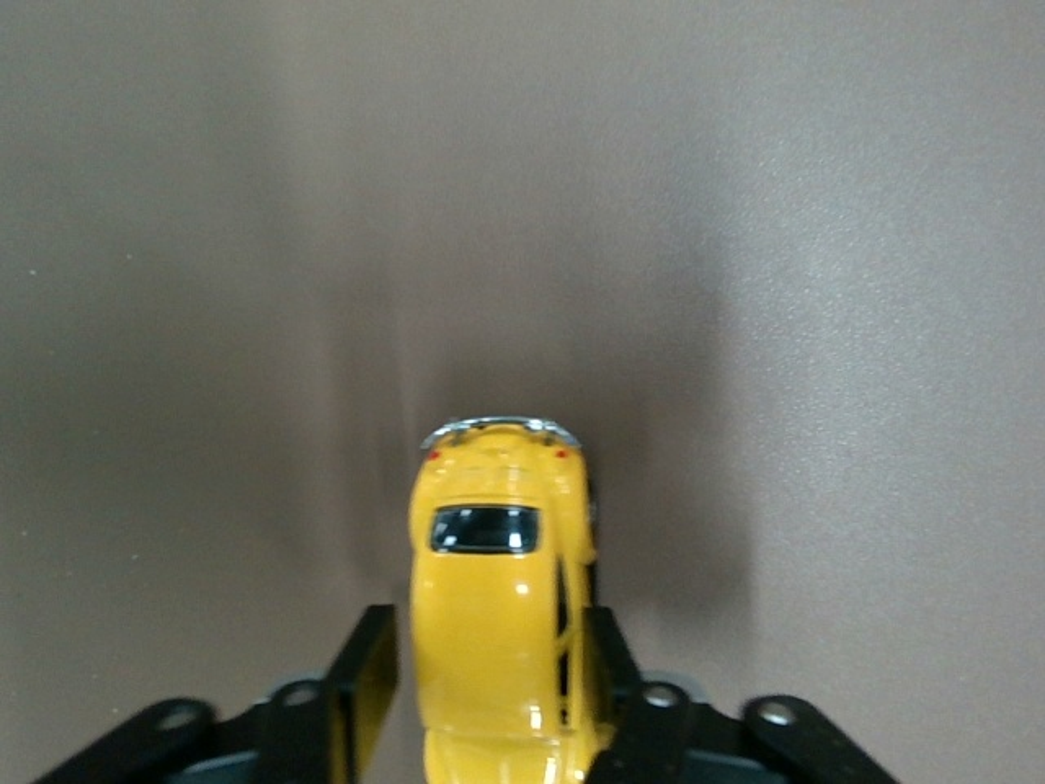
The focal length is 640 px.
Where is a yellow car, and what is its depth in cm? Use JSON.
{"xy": [502, 543], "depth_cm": 13.8}
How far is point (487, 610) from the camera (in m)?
0.13
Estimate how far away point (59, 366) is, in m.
0.20
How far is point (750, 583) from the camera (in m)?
0.16
